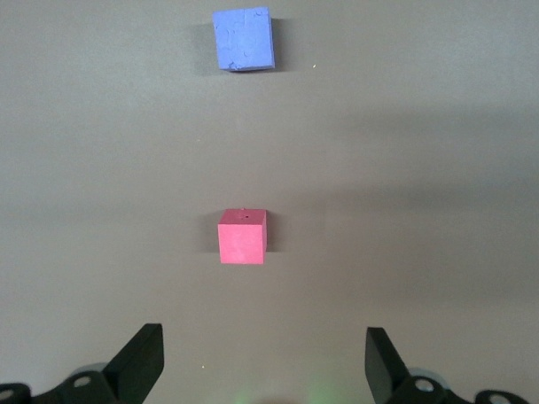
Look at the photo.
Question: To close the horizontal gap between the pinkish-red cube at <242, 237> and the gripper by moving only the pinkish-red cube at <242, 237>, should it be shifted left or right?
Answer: right

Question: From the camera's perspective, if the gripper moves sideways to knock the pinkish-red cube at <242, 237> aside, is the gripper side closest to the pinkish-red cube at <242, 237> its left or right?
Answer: left

